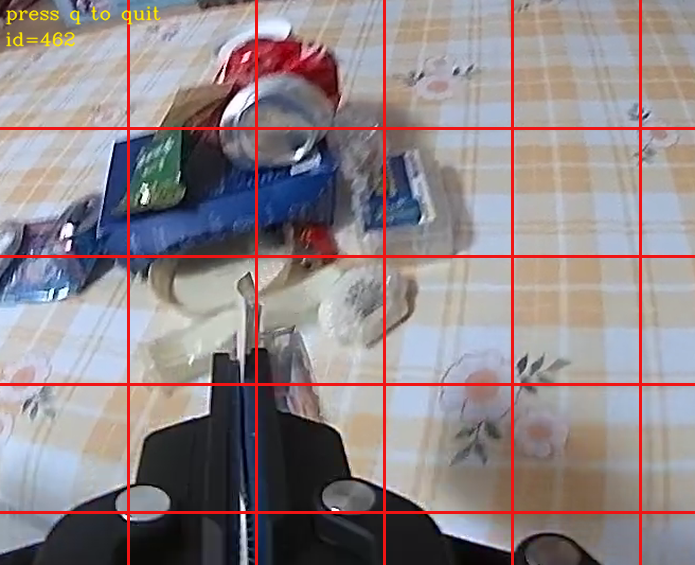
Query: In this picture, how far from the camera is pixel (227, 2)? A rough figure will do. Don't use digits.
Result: Seven hundred thirty-six millimetres.
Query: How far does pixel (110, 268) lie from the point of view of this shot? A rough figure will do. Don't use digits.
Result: Four hundred twenty-six millimetres.
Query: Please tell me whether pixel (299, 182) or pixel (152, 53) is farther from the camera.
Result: Pixel (152, 53).
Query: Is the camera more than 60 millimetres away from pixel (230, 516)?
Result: Yes.
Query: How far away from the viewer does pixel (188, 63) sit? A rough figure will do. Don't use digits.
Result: Six hundred twenty-three millimetres.
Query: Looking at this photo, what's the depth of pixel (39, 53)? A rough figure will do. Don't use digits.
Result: Seven hundred sixty-four millimetres.
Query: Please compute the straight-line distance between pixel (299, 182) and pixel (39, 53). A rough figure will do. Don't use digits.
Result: Five hundred ninety millimetres.
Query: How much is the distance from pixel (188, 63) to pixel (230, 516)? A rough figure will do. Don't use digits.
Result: Six hundred fourteen millimetres.
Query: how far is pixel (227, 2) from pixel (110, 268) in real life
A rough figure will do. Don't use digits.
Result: Four hundred fifty-five millimetres.
